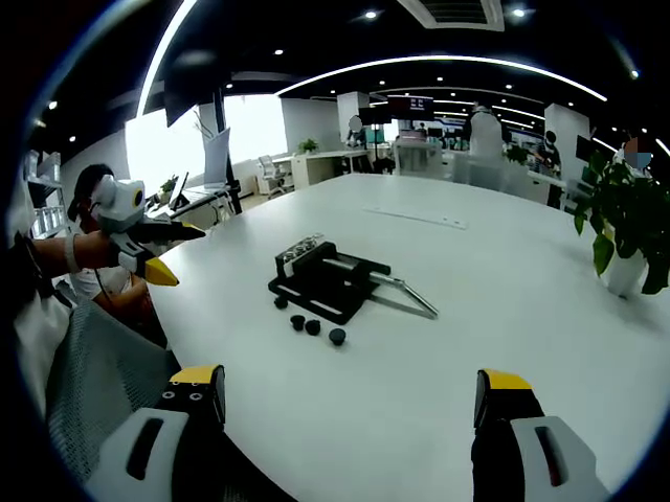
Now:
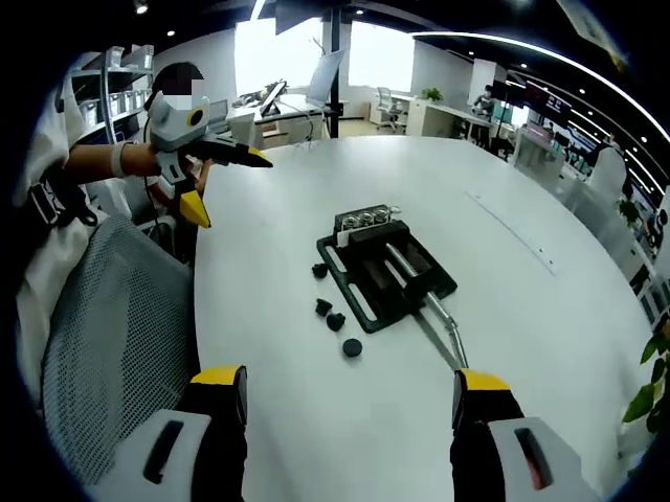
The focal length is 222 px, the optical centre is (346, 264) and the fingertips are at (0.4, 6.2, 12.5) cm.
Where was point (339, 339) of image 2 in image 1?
[322, 337]
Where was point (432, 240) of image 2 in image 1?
[355, 249]
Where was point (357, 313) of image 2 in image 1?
[326, 315]
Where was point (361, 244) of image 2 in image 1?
[304, 266]
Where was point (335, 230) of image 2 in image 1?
[279, 268]
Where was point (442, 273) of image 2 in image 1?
[374, 264]
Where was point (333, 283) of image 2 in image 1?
[296, 307]
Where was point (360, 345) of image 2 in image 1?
[343, 331]
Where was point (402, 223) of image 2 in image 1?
[327, 242]
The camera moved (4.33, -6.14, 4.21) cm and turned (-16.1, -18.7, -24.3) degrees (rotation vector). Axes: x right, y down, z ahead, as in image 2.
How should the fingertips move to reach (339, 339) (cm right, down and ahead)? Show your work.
In image 1: (322, 337)
Lens distortion: small
With the camera's turn undone = (322, 337) rotated by (16.1, 18.7, 24.3) degrees = (379, 273)
Disparity in y = 273 − 339 = -66 px
Pixels from centre = 273 − 264 = 9 px
Depth = (focal length × move down − pixels from centre × move ahead) / disparity = (222 × (-6.14) − 9 × 4.21) / (-66) = (-1363.08 − 37.89) / (-66) = -1400.97 / (-66) = 21.2 cm
Right of the camera ≈ -0.7 cm
Down from the camera ≈ 7.5 cm
Offset = (right, down, depth) − fingertips = (-0.7, 7.5, 21.2) − (0.4, 6.2, 12.5) = (-1.1, 1.3, 8.7) cm
Between the fingers? no
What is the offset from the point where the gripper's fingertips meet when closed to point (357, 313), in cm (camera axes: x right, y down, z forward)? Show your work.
In image 1: (326, 315)
Lens distortion: small
With the camera's turn undone = (326, 315) rotated by (16.1, 18.7, 24.3) degrees = (391, 256)
Disparity in y = 256 − 313 = -57 px
Pixels from centre = 256 − 264 = -8 px
Depth = (focal length × move down − pixels from centre × move ahead) / disparity = (222 × (-6.14) − (-8) × 4.21) / (-57) = (-1363.08 − (-33.68)) / (-57) = -1329.4 / (-57) = 23.3 cm
Right of the camera = (x − centre x) × depth / focal length = (357 − 346) × 23.3 / 222 = 1.2 cm
Down from the camera = (y − centre y) × depth / focal length = (313 − 264) × 23.3 / 222 = 5.1 cm
Offset = (right, down, depth) − fingertips = (1.2, 5.1, 23.3) − (0.4, 6.2, 12.5) = (0.8, -1.1, 10.8) cm
Between the fingers? no
